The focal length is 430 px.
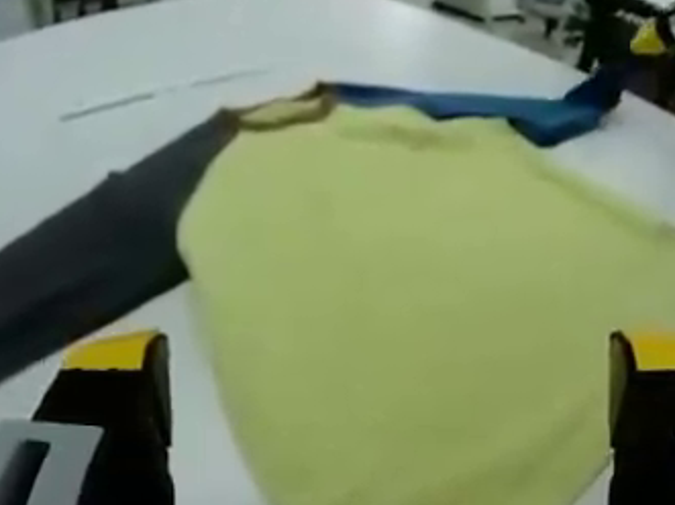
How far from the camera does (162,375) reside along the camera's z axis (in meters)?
0.103

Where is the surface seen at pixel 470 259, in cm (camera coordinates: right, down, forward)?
(8.9, 0.7, 28.6)

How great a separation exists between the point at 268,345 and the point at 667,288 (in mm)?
277

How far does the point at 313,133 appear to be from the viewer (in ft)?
1.310

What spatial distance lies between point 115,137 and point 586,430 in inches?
18.30

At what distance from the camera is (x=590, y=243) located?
29.3cm

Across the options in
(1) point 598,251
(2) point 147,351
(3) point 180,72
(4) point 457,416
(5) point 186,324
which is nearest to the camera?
(2) point 147,351

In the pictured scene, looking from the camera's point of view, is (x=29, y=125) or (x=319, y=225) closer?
(x=319, y=225)

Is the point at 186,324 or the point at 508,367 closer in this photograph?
the point at 508,367

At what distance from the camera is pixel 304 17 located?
0.743m

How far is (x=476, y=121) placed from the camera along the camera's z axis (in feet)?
1.357

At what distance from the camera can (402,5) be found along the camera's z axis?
850mm

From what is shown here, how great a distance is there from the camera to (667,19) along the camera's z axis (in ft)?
1.009

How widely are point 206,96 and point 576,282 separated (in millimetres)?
427

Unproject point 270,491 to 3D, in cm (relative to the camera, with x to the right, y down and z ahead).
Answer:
(-3.3, 11.2, 17.7)

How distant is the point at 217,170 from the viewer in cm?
35.5

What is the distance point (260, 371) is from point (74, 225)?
196mm

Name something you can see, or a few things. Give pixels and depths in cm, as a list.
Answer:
- blue sleeve [482, 108]: 45.0 cm
- grey sleeve [43, 288]: 24.9 cm
